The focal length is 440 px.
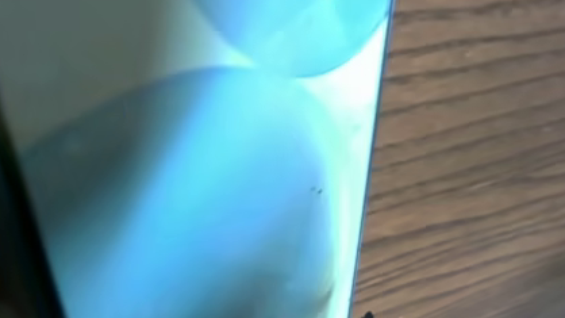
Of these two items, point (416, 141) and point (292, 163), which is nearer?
point (292, 163)

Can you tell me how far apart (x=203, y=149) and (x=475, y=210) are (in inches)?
4.44

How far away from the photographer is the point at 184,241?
69 millimetres

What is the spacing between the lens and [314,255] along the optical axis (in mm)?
87

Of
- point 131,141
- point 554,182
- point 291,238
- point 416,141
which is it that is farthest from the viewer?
point 554,182

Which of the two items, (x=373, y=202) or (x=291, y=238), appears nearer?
(x=291, y=238)

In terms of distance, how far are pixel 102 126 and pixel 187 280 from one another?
0.096 ft

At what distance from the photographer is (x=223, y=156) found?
6.8 cm

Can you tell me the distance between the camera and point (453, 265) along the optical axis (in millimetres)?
156

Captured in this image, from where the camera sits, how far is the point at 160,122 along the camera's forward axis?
2.42 inches

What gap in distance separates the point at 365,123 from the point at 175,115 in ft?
0.131

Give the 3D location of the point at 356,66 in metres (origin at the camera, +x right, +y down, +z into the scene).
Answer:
(0.012, -0.016, 0.078)

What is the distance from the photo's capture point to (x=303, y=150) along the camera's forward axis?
0.076 metres

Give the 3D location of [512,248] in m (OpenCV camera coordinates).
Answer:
(0.090, 0.035, 0.176)

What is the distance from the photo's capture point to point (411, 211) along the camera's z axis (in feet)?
0.423

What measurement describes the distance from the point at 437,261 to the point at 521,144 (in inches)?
1.82

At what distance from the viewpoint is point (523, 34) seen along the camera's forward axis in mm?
123

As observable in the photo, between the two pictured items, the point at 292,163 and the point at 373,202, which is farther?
the point at 373,202

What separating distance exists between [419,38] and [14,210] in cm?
8.9

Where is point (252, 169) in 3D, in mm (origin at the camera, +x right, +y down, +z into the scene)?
(-5, 2, 72)

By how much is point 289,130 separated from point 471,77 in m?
0.068

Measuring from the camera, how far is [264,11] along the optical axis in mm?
64

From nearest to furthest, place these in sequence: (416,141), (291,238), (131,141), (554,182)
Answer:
1. (131,141)
2. (291,238)
3. (416,141)
4. (554,182)
